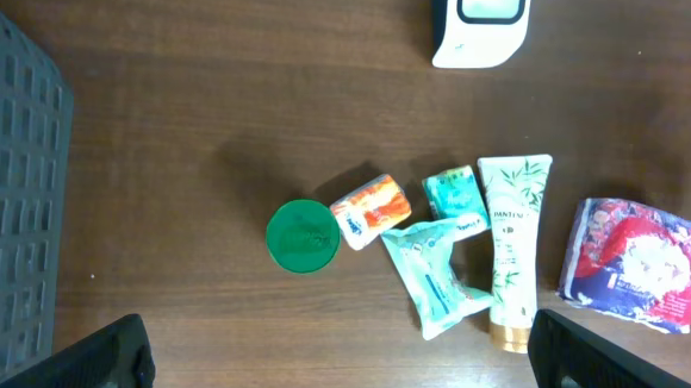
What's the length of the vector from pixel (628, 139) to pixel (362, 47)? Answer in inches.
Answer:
approximately 14.0 inches
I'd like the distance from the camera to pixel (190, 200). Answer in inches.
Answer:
approximately 16.0 inches
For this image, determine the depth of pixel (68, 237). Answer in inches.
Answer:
approximately 15.3 inches
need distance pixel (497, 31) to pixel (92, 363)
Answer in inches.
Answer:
approximately 17.0 inches
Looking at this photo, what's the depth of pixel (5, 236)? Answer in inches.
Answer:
approximately 11.4 inches
